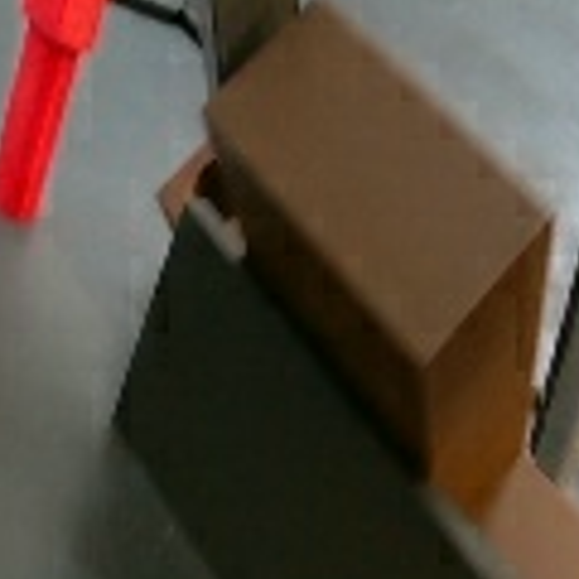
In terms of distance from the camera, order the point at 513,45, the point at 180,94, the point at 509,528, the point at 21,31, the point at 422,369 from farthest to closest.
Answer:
the point at 513,45, the point at 180,94, the point at 21,31, the point at 509,528, the point at 422,369

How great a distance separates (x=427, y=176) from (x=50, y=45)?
0.445 feet

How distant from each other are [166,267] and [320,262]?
0.200 feet

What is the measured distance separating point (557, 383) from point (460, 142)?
0.040 meters

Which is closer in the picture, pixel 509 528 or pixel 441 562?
pixel 441 562

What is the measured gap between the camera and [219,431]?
0.171 metres

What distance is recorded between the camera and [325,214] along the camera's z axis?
0.433ft

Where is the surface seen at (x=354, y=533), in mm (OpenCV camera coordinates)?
(13, 36, 146)

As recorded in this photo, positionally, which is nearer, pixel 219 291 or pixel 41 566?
pixel 41 566

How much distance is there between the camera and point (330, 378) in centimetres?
15.0

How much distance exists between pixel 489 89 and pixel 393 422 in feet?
1.144

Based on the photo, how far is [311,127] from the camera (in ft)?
0.459

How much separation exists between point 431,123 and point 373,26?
368 mm

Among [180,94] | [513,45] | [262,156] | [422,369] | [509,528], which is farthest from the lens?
[513,45]

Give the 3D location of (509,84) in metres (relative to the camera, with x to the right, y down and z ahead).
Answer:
(0.130, -0.090, 0.451)

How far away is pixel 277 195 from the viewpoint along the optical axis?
0.450 ft

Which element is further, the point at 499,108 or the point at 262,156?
the point at 499,108

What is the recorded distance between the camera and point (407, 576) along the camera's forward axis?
13.9 centimetres

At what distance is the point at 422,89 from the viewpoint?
138 mm

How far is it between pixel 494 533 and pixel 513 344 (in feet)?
0.153

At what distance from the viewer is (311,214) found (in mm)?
133

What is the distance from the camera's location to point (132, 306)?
0.240 m

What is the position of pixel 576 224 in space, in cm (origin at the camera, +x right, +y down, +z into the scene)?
(15.4, -2.6, 40.1)
